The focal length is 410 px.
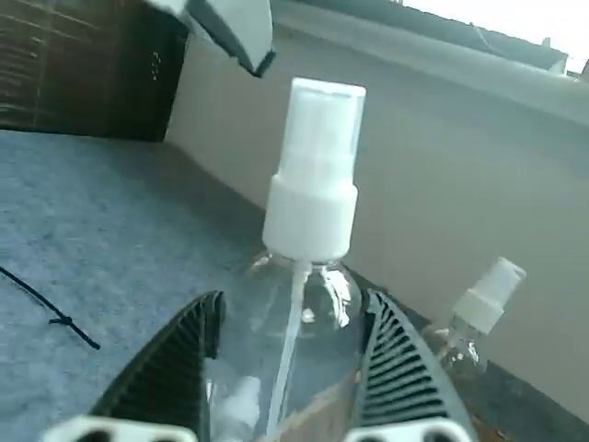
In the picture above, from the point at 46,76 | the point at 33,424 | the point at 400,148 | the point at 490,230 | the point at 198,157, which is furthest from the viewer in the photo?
the point at 198,157

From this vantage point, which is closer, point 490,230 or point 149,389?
point 149,389

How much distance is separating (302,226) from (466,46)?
1.137 feet

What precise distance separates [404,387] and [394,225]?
1.267ft

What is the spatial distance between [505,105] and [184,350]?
0.385 meters

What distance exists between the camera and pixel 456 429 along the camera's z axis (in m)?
0.072

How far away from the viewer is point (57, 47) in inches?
20.99

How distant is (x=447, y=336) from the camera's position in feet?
0.770

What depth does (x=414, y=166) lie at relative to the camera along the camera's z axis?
0.444 metres

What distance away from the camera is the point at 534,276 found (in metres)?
0.383

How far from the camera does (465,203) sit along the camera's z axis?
0.415m

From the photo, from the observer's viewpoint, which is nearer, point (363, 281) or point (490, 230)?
point (490, 230)

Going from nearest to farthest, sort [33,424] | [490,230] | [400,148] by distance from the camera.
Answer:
1. [33,424]
2. [490,230]
3. [400,148]

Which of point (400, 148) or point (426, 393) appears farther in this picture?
point (400, 148)

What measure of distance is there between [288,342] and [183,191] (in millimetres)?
468

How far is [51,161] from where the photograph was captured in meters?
0.492

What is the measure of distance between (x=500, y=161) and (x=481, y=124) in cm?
4.0

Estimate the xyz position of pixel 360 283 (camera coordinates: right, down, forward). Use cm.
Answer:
(6.4, 7.1, 47.5)

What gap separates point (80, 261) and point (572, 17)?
47.0cm

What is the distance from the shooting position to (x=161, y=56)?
63.4 centimetres

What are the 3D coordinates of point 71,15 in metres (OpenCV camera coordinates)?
(-0.296, -0.261, 0.525)

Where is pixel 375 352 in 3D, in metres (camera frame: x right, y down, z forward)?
(0.017, 0.031, 0.099)

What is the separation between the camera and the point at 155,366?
8.8 centimetres
